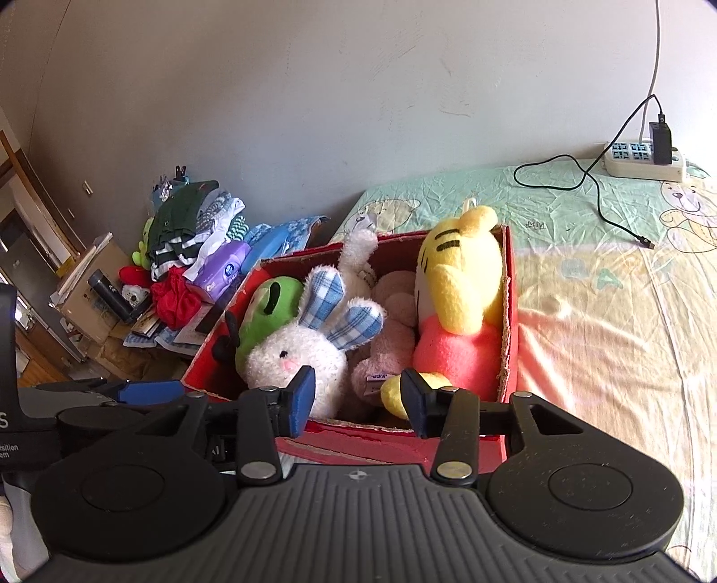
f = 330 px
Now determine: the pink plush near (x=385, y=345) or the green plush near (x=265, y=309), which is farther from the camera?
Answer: green plush
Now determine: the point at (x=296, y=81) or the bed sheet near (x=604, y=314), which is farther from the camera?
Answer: point at (x=296, y=81)
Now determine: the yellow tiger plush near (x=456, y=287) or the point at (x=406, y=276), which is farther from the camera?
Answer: point at (x=406, y=276)
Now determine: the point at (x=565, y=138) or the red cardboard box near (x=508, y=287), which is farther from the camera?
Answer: point at (x=565, y=138)
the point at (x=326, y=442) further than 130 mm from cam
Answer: yes
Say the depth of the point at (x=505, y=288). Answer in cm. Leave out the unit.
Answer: 21.7
